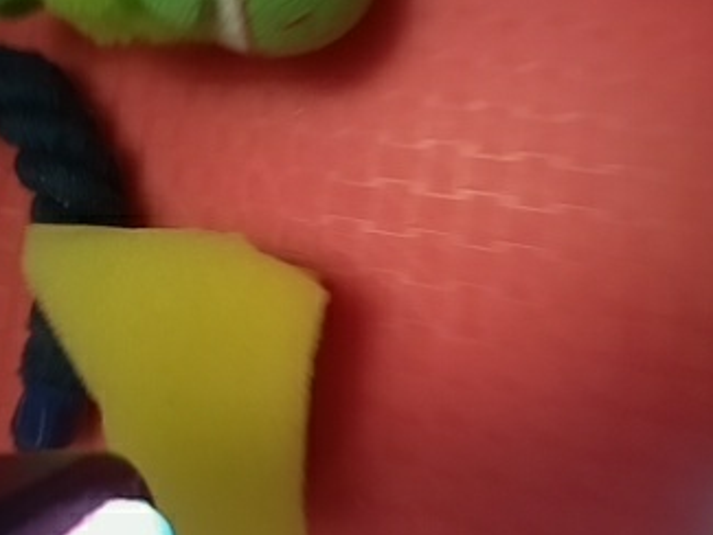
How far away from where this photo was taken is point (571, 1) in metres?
0.124

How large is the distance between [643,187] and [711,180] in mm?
11

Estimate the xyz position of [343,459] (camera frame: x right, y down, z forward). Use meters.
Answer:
(-0.003, 0.035, 0.134)

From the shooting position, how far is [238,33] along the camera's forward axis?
0.114 metres

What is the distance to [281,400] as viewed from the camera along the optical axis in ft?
0.367

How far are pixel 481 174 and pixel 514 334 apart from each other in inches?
1.14

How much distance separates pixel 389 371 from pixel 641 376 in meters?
0.044

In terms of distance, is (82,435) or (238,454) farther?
(82,435)

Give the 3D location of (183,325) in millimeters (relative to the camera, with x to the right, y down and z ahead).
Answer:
(-26, 9, 109)

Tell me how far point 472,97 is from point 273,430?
67 millimetres

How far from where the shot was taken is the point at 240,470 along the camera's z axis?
0.361 feet

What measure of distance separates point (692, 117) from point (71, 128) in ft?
0.365

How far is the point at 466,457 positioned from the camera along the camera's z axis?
0.128m

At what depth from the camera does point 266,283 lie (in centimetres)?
11.3

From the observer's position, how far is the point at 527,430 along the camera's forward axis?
0.125 m

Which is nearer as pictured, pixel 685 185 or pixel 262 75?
pixel 685 185

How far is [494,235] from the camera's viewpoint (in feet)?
0.418

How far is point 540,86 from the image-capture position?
0.412 ft

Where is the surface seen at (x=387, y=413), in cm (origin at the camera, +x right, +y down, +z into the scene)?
(0.5, 2.6, 13.2)

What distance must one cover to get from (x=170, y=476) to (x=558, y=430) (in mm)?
64
